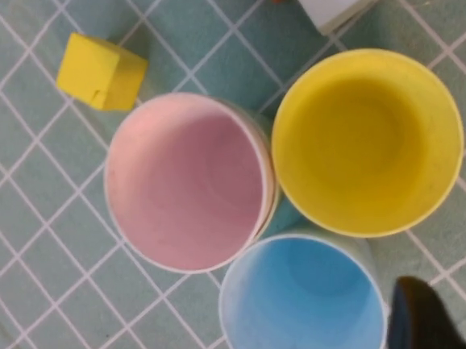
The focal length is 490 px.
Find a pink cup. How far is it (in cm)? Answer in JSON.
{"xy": [186, 179], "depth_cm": 27.2}
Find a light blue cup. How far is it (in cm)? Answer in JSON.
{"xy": [303, 305], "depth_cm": 28.4}
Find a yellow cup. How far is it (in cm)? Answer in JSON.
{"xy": [367, 138], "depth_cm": 28.0}
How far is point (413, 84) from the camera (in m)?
0.224
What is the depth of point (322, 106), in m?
0.277
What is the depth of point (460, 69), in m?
0.267
